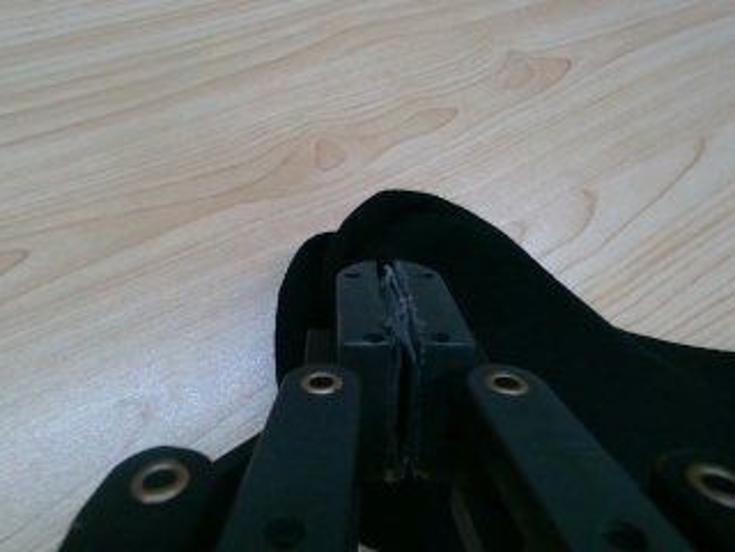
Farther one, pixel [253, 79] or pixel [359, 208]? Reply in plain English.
Pixel [253, 79], it's more distant.
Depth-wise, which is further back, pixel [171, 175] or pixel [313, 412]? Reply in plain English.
That's pixel [171, 175].
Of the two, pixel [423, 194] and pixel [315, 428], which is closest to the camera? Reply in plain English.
Going with pixel [315, 428].
